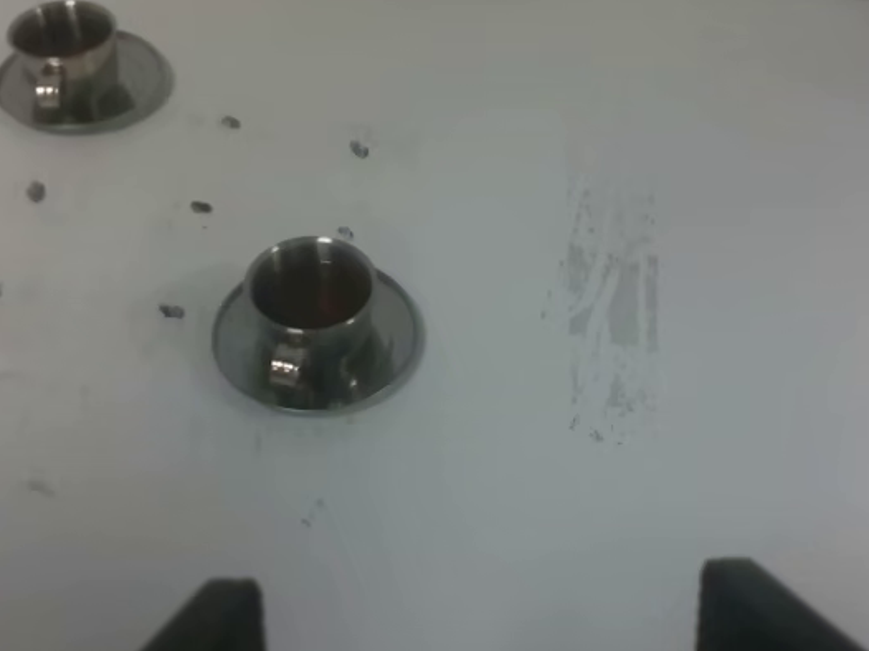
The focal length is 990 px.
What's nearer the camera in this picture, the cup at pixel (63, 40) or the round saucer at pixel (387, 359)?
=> the round saucer
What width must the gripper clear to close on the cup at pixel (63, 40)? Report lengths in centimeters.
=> 5.0 centimeters
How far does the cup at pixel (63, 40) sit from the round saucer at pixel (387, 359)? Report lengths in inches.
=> 11.4 inches
